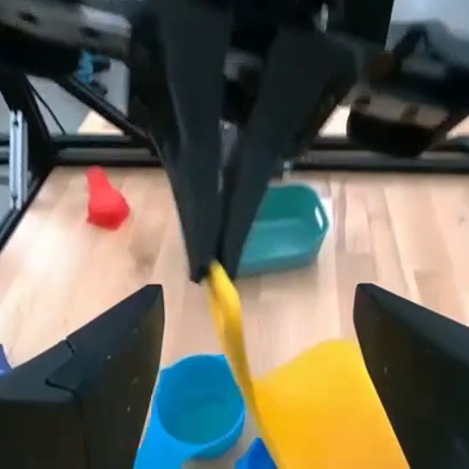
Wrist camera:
Input: gripper has to go left to reach the blue measuring cup at <196, 421>?
Output: yes
Input: Looking down the gripper's axis, how far ahead of the tips is the blue measuring cup at <196, 421> (centimetres)?
Output: 22.4cm
Input: up or down, end-effector frame, gripper line to the blue measuring cup at <196, 421>, how far
Give it in centimetres.
Output: 26.6cm down
